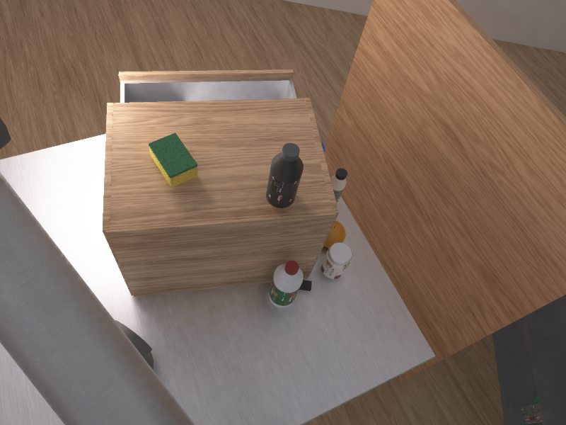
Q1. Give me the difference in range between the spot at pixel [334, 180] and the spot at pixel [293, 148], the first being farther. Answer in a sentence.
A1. Depth difference is 438 mm.

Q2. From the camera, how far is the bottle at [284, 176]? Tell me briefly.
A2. Estimated at 797 mm.

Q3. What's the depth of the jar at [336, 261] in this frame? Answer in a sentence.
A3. The camera is 1106 mm from the jar at [336, 261].

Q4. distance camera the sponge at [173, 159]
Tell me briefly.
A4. Approximately 863 mm.

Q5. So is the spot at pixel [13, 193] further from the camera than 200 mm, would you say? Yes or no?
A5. yes

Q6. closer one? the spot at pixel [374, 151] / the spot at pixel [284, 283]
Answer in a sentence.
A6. The nearer one is the spot at pixel [284, 283].

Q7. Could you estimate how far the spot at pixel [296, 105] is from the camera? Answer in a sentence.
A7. The depth is 1029 mm.

